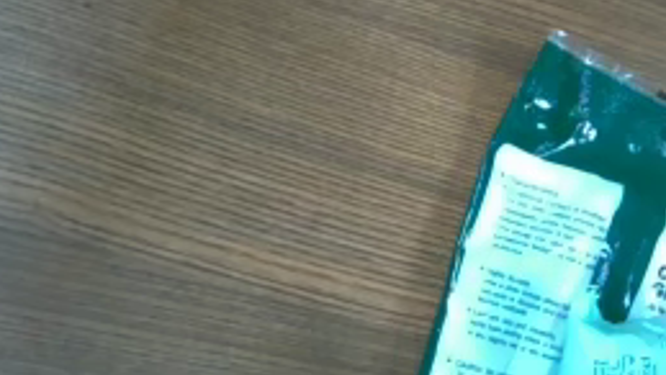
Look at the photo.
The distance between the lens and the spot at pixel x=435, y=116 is 30.4 cm.
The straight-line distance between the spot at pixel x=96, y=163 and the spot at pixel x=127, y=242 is 2.8 cm.
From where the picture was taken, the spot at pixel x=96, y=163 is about 28.7 cm away.
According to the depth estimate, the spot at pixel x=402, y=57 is 30.2 cm from the camera.
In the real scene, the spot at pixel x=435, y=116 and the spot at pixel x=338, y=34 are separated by 4.6 cm, point to point.
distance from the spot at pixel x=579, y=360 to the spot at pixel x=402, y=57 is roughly 12.4 cm
